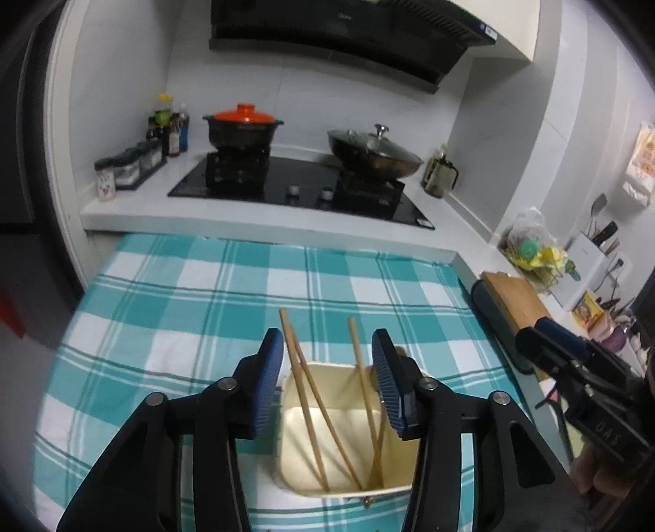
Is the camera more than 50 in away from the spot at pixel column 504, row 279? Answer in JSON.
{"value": false}
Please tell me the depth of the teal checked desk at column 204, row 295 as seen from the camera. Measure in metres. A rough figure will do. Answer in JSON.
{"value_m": 0.40}
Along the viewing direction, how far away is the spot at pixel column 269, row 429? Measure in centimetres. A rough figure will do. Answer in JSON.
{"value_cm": 27}
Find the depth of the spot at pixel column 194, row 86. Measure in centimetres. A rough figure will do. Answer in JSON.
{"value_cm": 70}
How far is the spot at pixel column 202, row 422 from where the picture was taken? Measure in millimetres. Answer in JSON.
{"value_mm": 60}
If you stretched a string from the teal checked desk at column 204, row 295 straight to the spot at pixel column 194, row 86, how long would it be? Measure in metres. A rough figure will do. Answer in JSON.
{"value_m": 0.87}
